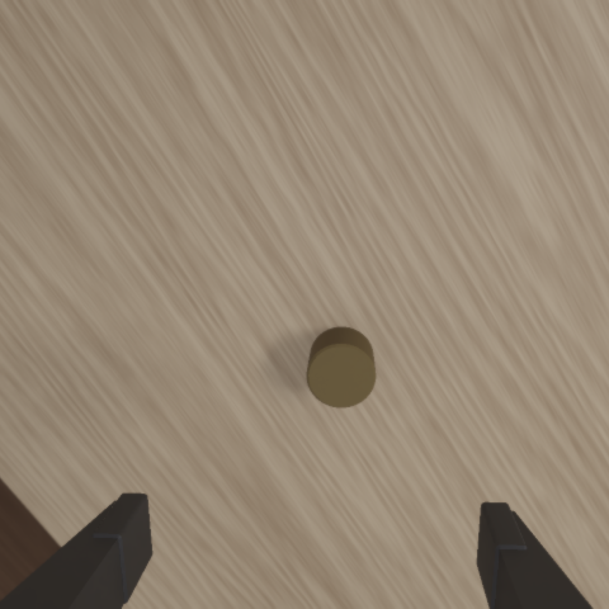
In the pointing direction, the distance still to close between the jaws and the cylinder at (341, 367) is 10.9 cm.
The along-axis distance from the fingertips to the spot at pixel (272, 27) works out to 12.8 cm.
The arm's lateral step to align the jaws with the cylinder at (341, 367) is 0.3 cm right.
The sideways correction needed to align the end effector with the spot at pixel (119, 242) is 9.5 cm left.
